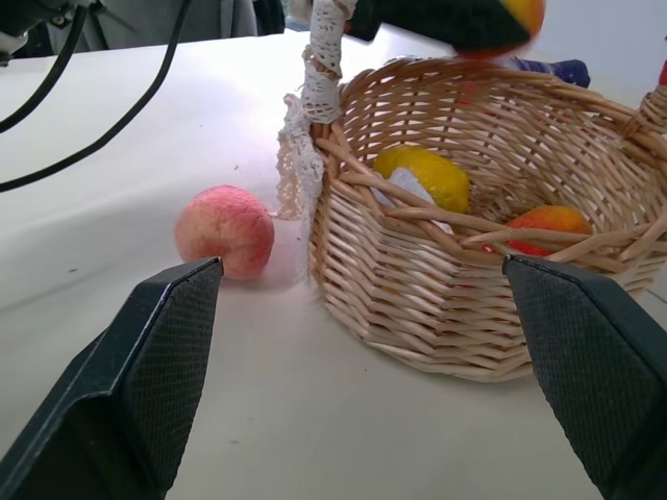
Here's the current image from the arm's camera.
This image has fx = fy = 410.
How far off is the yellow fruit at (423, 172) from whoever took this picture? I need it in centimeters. 26.9cm.
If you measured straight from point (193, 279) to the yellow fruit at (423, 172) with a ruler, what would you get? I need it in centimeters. 21.5cm.
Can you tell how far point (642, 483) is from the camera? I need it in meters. 0.060m.
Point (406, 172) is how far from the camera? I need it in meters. 0.255m.
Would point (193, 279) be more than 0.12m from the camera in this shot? Nope.
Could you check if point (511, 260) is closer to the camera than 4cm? Nope.
